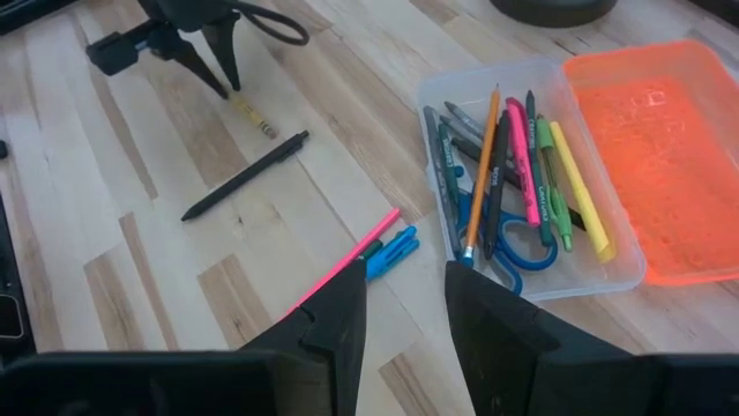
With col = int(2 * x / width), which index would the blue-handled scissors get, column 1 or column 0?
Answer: Column 1
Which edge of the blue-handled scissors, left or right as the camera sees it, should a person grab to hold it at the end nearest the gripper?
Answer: Left
